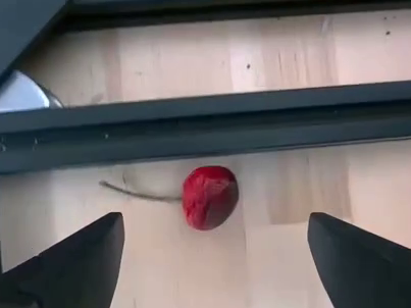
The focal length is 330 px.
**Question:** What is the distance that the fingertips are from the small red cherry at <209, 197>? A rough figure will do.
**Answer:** ~0.02 meters

